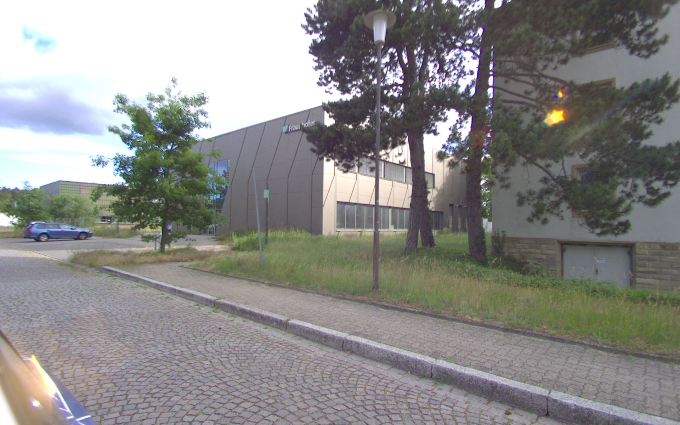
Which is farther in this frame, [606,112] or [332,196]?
[332,196]

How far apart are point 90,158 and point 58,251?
34.3ft

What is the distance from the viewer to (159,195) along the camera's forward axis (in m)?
13.4

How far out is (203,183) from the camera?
1401cm

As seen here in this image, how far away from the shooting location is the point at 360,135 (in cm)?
1092

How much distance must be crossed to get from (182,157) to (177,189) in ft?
4.47

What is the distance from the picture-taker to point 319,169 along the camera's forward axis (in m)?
26.1

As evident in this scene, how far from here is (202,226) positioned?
15273 millimetres

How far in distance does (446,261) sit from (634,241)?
29.3 ft

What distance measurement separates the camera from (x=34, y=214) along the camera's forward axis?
36477 millimetres

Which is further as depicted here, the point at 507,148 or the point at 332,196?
the point at 332,196

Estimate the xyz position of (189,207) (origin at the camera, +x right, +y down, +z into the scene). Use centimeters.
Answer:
(-571, -14, 1388)

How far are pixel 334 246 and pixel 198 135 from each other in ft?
30.3

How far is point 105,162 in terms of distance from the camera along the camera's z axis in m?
13.7

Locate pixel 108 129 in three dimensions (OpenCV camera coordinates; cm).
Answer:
(-940, -332, 1470)

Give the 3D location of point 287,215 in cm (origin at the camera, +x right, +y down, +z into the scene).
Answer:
(-375, 31, 2821)

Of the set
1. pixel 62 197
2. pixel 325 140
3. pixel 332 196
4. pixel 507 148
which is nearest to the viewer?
pixel 507 148

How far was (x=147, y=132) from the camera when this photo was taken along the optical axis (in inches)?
566

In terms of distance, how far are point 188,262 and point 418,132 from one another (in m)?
9.41

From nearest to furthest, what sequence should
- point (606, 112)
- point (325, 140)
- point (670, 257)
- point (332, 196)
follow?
point (606, 112), point (325, 140), point (670, 257), point (332, 196)

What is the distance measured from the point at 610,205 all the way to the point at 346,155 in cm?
753

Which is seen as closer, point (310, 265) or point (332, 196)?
point (310, 265)

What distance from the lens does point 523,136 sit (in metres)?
9.26
